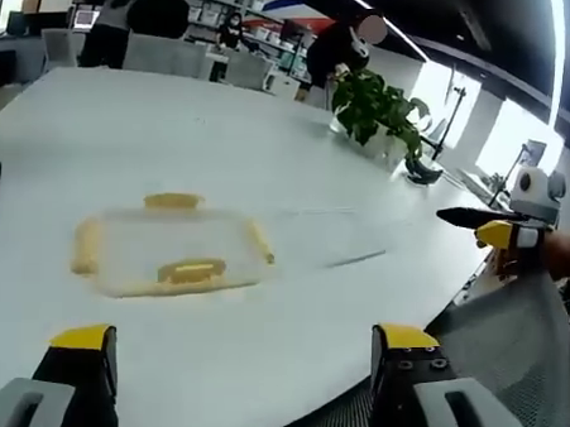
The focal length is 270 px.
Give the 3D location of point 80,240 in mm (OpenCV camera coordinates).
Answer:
(-195, 29, 201)

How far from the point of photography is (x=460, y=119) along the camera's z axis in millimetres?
4493

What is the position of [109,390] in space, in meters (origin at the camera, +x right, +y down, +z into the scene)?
(-0.055, 0.060, 0.059)

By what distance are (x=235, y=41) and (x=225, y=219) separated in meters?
4.944

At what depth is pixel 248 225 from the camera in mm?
330

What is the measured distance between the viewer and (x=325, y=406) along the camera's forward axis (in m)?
0.175

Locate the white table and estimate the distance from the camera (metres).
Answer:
(239,138), 0.575 metres

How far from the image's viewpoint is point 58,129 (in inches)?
13.01

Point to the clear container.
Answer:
(169, 248)

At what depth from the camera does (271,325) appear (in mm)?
225

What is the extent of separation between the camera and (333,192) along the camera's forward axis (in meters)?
0.517

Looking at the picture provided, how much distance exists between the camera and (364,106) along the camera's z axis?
0.820 metres

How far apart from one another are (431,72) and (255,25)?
4024 millimetres

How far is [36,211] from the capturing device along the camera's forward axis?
0.639 ft

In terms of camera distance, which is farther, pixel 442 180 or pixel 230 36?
pixel 230 36

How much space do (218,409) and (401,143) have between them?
0.900 metres

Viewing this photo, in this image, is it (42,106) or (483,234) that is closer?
(483,234)

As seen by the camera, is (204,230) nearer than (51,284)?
No

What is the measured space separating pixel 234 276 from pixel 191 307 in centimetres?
5.9
